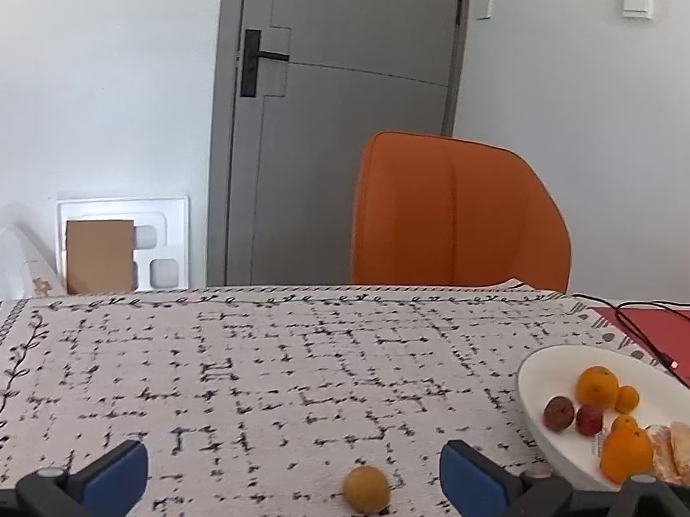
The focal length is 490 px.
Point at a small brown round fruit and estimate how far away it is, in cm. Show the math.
Position in the image: (367, 489)
Opposite edges: (340, 490), (391, 490)
Span in pixels = 391 - 340 = 51 px
True span: about 2.8 cm
Distance from the camera = focal length * true span / span in pixels = 490 * 2.8 / 51 = 26.9 cm
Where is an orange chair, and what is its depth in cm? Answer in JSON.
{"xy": [459, 211], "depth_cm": 83.4}
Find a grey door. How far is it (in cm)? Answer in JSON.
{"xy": [347, 57], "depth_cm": 148.0}
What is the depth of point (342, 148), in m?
1.634
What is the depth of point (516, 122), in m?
1.317
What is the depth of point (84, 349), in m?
0.374
